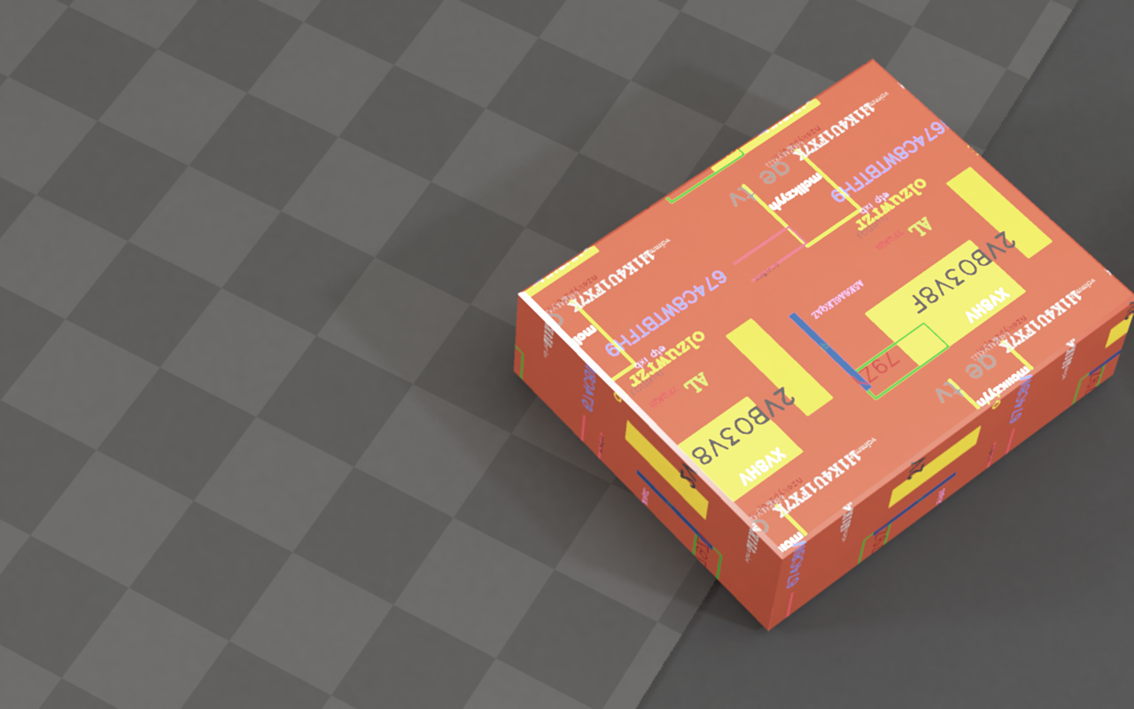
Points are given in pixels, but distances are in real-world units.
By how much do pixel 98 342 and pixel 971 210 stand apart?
0.546ft

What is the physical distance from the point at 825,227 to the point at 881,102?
0.106 feet

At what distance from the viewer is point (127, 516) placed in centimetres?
60.1

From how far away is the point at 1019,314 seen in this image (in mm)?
602

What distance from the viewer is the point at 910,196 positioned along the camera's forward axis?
0.616m

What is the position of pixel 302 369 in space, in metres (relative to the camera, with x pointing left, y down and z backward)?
(0.050, 0.003, -0.620)

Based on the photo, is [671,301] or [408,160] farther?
[408,160]

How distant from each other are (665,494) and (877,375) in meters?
0.044

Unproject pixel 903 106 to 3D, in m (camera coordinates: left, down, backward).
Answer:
(-0.064, -0.047, -0.628)

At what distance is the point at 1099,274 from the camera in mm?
608

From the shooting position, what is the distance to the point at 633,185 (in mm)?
648

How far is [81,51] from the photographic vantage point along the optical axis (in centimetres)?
66.0

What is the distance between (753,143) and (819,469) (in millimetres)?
73

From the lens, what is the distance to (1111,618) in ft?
1.965

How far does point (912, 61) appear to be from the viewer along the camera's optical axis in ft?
2.194

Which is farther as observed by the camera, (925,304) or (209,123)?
(209,123)

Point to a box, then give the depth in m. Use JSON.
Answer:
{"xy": [819, 338], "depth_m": 0.597}

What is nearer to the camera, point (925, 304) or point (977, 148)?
point (925, 304)
